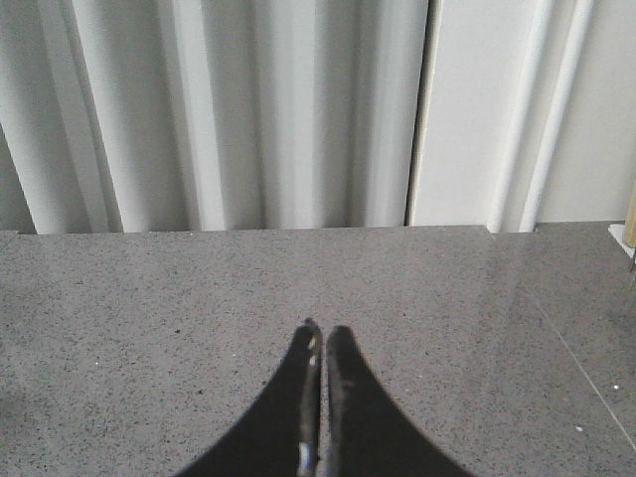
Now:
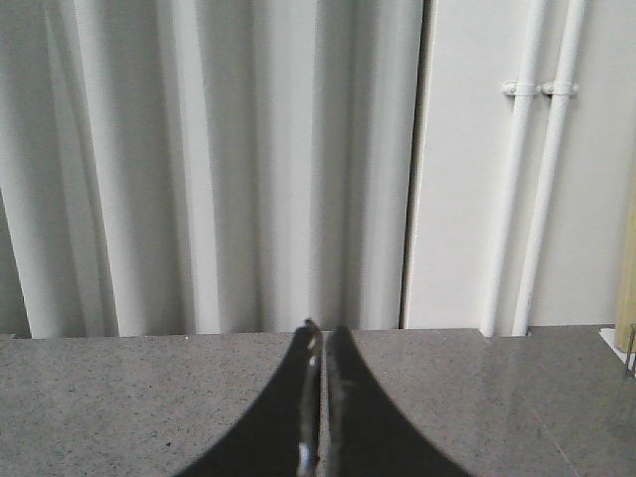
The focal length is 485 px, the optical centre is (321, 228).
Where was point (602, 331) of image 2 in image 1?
[611, 227]
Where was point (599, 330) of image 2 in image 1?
[608, 226]
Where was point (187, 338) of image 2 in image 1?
[192, 234]
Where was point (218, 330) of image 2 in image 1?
[222, 225]
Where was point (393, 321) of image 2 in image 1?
[398, 218]
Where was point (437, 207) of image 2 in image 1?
[450, 97]
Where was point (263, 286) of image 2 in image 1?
[267, 183]
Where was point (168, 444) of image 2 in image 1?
[177, 331]
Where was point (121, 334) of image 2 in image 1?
[126, 229]
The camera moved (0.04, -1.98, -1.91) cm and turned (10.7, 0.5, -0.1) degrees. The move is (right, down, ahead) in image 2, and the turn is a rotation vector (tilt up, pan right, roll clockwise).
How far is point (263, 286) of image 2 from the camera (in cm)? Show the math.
In image 1: (267, 183)
Lens distortion: small
Without the rotation = (267, 183) rotated by (-10.7, -0.5, 0.1) degrees = (263, 274)
Disparity in y = 274 - 286 = -12 px
Pixels from centre = 274 - 228 = 46 px
Depth = (focal length * move down - pixels from centre * move ahead) / disparity = (485 * (-1.98) - 46 * (-1.91)) / (-12) = (-960.3 - (-87.86)) / (-12) = -872.44 / (-12) = 72.7 cm
